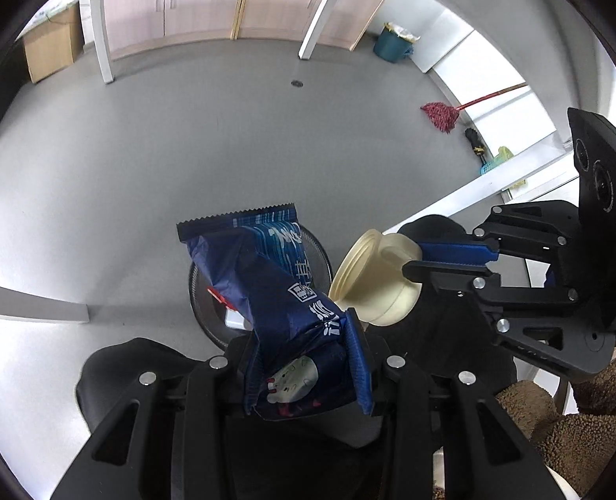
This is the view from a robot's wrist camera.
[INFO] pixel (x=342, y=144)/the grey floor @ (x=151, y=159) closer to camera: The grey floor @ (x=151, y=159).
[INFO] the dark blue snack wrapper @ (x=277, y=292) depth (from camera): 10.7 centimeters.
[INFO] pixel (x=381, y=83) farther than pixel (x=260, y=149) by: 40.0 centimeters.
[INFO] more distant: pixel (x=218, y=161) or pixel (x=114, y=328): Pixel (x=218, y=161).
